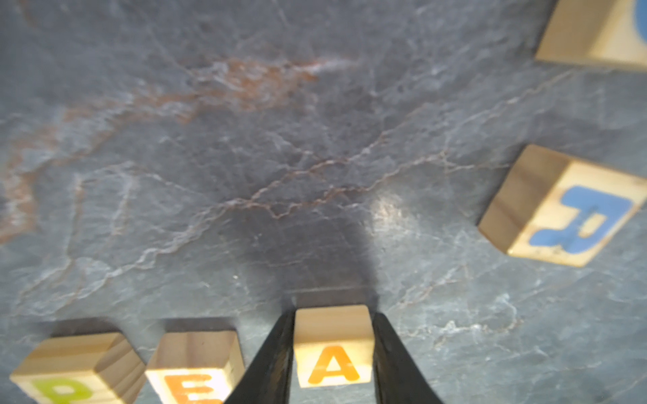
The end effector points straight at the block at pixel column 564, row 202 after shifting 6.4 centimetres to the right and 6.0 centimetres up.
